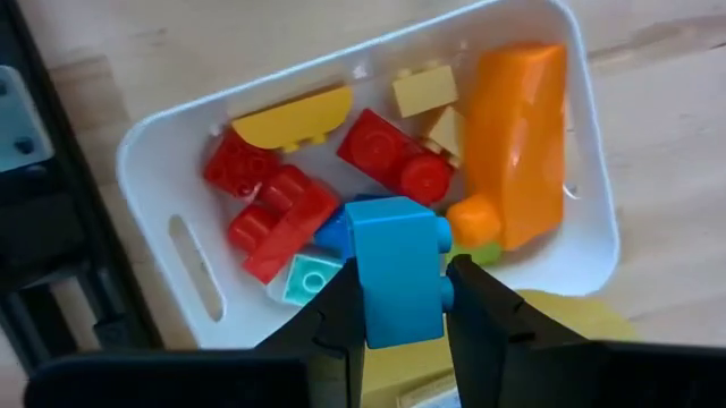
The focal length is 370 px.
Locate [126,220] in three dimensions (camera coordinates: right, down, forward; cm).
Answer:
(-15.1, 0.8, 23.0)

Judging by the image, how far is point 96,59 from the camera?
21.2cm

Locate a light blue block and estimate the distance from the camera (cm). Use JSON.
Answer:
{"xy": [396, 270], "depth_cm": 8.6}

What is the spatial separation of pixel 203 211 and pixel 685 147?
30.9 cm

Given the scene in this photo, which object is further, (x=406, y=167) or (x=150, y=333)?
(x=150, y=333)

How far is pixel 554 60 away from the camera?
152 mm

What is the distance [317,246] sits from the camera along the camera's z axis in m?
0.221

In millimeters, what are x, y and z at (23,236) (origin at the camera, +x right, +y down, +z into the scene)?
(-158, 13, 167)

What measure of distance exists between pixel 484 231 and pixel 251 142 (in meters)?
0.128

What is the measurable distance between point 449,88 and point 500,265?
0.105 meters

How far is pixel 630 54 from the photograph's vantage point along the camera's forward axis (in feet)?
0.749

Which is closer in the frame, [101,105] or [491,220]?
[491,220]

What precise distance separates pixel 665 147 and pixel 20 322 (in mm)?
421

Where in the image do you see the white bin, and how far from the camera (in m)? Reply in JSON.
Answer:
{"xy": [160, 183], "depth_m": 0.169}

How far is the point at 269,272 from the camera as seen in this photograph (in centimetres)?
20.8

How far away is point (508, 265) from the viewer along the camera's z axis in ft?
0.697

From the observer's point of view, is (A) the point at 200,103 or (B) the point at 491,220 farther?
(B) the point at 491,220

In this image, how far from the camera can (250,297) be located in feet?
0.698

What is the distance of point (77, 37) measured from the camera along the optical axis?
0.209m
